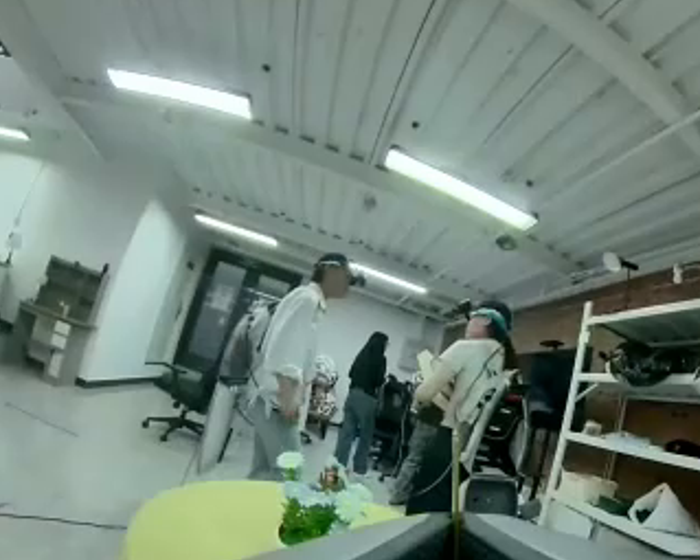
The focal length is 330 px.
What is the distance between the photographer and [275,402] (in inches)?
58.47

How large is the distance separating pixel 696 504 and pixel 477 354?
1.967m

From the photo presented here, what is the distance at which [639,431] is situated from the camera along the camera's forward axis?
1.801m

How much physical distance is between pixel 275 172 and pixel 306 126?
112.2 cm

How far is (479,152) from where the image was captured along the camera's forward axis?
105.86 inches

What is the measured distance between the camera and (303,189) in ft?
14.629

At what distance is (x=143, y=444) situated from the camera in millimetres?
2726

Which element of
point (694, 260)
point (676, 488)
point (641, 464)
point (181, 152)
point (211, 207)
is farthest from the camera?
point (211, 207)

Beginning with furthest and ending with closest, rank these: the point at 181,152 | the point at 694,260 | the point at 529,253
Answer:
the point at 181,152 > the point at 529,253 > the point at 694,260

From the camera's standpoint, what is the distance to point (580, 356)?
6.722 ft

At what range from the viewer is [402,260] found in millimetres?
5524

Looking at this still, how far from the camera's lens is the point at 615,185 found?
2233mm

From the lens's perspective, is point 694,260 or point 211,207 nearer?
point 694,260

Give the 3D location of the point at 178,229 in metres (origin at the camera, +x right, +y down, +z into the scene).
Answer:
(-2.757, -0.862, 5.511)

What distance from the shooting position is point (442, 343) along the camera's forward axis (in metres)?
6.234

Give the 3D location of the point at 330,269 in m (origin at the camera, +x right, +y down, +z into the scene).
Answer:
(-0.109, -0.061, 1.908)

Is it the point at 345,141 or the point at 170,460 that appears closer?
the point at 170,460

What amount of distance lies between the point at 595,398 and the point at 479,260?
2.613 meters

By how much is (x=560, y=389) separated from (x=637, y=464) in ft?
3.258

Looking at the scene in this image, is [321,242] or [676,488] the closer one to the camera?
[676,488]

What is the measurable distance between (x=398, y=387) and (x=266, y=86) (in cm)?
410.5

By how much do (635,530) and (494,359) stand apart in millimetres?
1322

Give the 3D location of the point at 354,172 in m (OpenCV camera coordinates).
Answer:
(0.020, -1.058, 3.374)
